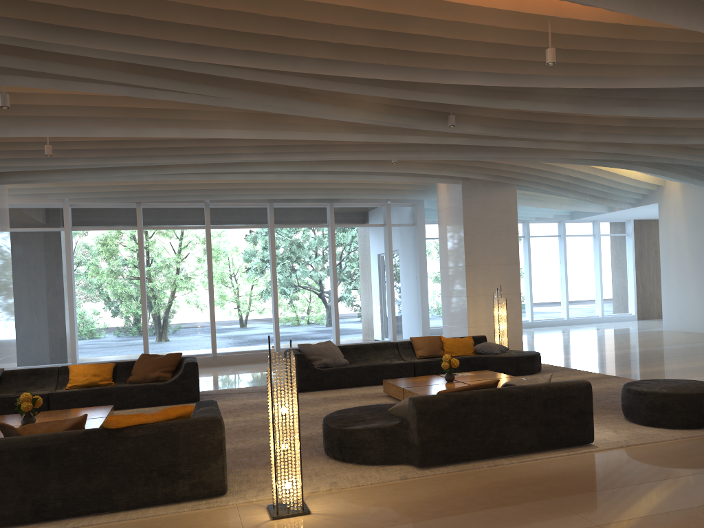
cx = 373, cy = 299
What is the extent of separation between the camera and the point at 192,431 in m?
4.33

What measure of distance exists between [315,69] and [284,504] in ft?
12.6

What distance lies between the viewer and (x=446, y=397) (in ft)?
16.2

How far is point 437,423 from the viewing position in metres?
4.87

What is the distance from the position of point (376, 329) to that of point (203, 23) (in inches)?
398

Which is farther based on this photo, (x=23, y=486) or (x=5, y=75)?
(x=5, y=75)

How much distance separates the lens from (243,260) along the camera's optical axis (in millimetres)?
13560

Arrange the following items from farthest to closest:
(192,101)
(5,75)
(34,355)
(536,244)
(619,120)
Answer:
(536,244)
(34,355)
(619,120)
(192,101)
(5,75)

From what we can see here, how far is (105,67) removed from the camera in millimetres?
5553

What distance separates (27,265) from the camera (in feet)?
40.3

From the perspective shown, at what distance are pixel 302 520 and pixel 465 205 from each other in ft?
30.4

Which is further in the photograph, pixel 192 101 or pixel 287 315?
pixel 287 315

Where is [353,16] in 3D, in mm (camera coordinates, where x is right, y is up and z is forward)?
(-168, 2441, 5272)

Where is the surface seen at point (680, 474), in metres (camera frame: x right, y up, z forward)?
(2.27, -1.29, 4.49)

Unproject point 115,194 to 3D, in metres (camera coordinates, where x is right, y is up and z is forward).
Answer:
(-5.18, 2.10, 12.28)

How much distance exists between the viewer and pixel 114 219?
1276 cm

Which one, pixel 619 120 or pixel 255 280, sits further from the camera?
pixel 255 280

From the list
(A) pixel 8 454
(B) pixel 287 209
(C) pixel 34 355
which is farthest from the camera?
(B) pixel 287 209

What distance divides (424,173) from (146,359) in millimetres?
5617

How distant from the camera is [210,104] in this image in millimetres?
6448

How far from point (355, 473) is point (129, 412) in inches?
173

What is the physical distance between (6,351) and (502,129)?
884cm

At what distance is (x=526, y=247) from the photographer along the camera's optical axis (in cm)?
1998
